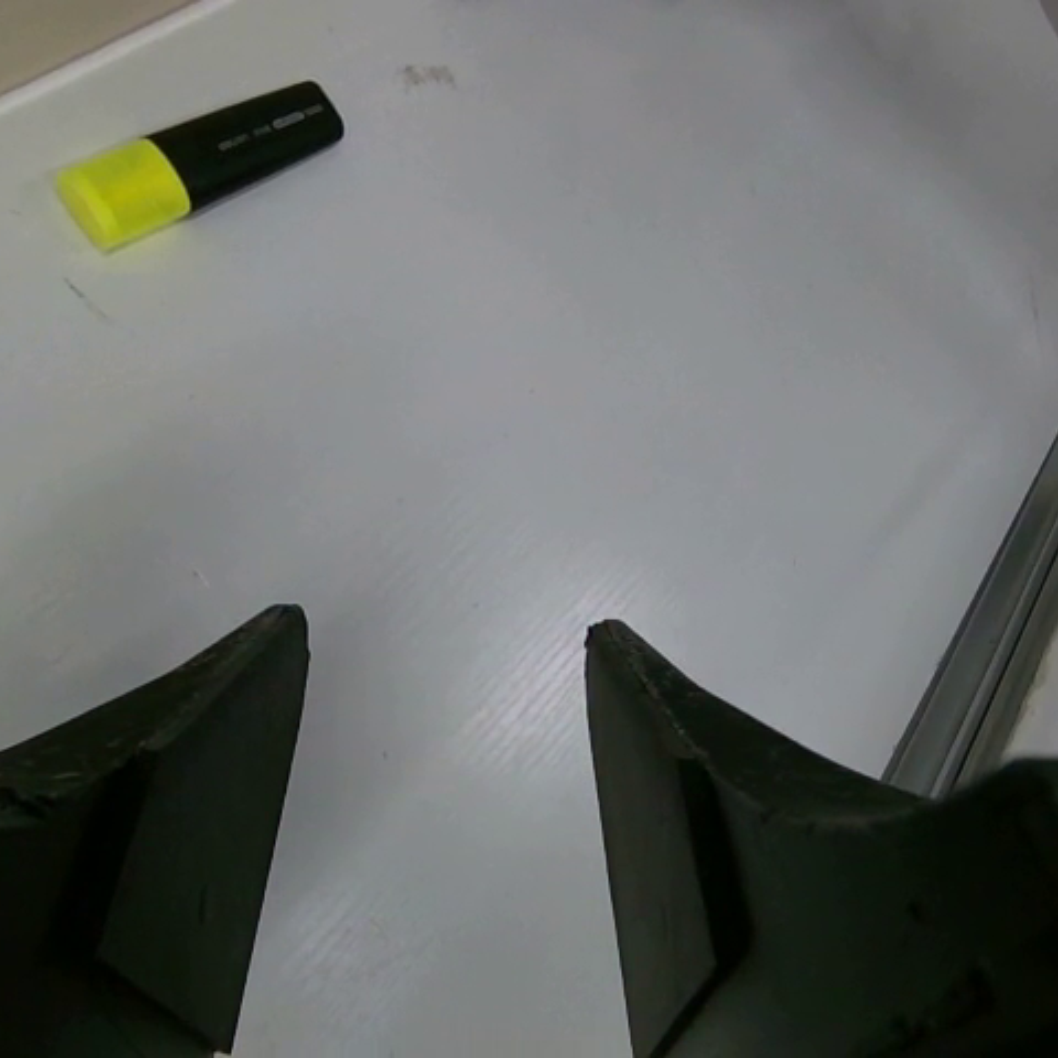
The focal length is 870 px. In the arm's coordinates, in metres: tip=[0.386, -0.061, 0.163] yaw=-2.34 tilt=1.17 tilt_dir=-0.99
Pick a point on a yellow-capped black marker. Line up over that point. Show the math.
Yellow-capped black marker: pixel (139, 186)
Going straight down, the gripper lands at: (238, 681)
Gap right in the picture ≈ -0.048 m
Gap up in the picture ≈ 0.151 m
Picture right, in the arm's axes = (cos(yaw), sin(yaw)) = (cos(-2.34), sin(-2.34)) = (-0.696, -0.718)
Picture up, in the arm's axes = (-sin(yaw), cos(yaw)) = (0.718, -0.696)
Move = gap right × picture right + gap up × picture up = -0.048 × (-0.696, -0.718) + 0.151 × (0.718, -0.696) = (0.142, -0.071) m
New position = tip + move = (0.386, -0.061) + (0.142, -0.071) = (0.528, -0.132) m
Distance to move = √(0.142² + (-0.071)²) = 0.159 m
Lined up already (within 0.02 m)? 0.159 ≥ 0.02, so no
